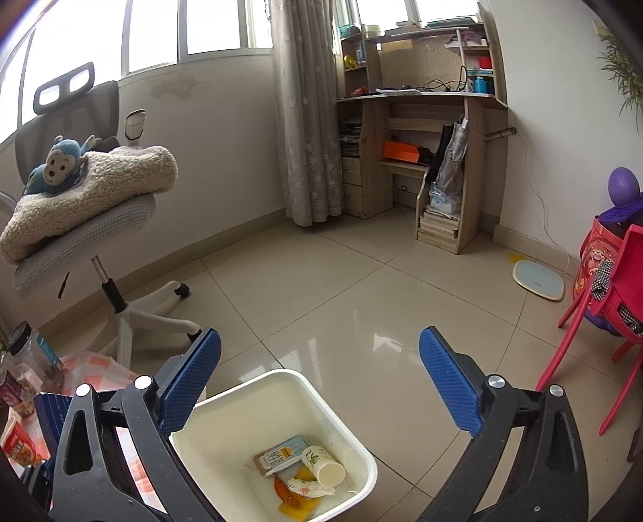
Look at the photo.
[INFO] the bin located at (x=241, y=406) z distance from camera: 31.7 centimetres
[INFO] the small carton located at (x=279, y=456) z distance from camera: 39.2 centimetres
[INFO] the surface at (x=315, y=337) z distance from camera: 74.0 centimetres
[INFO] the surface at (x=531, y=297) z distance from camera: 70.9 centimetres
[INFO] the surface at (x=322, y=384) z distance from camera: 59.3 centimetres
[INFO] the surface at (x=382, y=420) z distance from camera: 48.8 centimetres
